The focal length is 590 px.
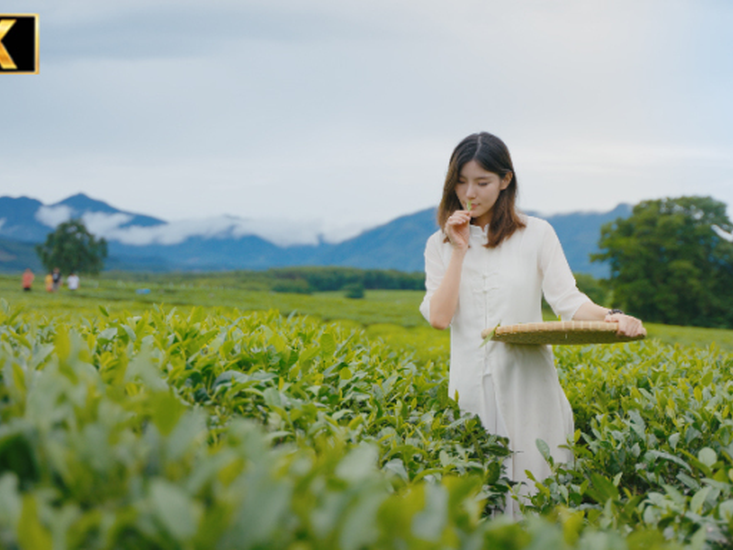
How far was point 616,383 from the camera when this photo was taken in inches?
139

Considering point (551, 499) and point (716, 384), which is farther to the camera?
point (716, 384)

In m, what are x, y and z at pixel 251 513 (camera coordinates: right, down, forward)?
(-0.17, 0.36, 0.91)

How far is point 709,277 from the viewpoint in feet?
121

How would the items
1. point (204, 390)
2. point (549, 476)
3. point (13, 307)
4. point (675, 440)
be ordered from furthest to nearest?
1. point (13, 307)
2. point (549, 476)
3. point (675, 440)
4. point (204, 390)

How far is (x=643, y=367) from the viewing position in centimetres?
386

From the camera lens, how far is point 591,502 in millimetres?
3027

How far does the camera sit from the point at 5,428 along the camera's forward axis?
110 centimetres

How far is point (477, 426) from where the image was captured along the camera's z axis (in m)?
2.96

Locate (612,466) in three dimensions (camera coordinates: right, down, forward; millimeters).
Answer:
(1105, 859, 2593)

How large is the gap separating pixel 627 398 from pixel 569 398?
44cm

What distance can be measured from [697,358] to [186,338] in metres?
3.40

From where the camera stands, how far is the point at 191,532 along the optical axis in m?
0.88

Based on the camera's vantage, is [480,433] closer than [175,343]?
No

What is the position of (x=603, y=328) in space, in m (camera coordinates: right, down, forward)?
(0.94, 0.21, 2.28)

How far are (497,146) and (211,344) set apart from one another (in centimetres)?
186

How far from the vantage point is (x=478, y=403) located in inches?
119

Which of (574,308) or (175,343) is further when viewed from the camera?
(574,308)

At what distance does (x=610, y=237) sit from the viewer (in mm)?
39073

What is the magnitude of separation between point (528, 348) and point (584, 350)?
2.25 metres

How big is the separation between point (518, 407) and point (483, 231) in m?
0.99

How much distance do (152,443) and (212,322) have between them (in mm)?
2355

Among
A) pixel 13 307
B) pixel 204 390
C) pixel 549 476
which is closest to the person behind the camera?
pixel 204 390
